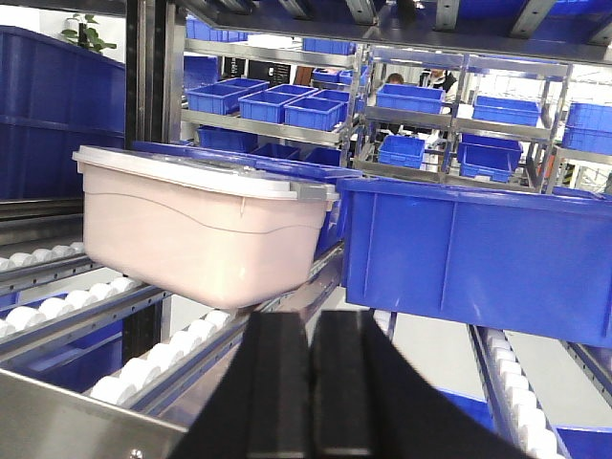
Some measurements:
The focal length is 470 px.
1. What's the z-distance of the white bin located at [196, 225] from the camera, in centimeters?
51.3
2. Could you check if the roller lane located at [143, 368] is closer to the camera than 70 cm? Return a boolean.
true
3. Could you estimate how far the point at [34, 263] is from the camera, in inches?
25.2
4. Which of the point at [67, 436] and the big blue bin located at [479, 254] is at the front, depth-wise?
point at [67, 436]
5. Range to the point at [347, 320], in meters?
0.110
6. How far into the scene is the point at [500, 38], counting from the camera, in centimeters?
90.4
